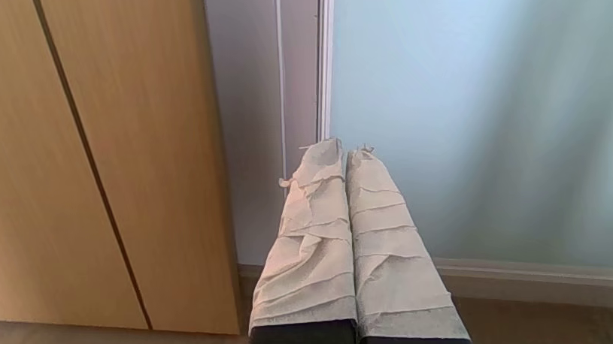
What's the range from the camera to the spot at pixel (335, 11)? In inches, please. 22.6in.
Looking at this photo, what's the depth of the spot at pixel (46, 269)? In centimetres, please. 65.3cm.
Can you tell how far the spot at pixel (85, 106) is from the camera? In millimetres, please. 487mm.
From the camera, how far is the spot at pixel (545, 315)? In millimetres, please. 876mm.
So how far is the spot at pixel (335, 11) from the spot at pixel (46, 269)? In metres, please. 0.513m.
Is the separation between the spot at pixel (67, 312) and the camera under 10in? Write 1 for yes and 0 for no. 0
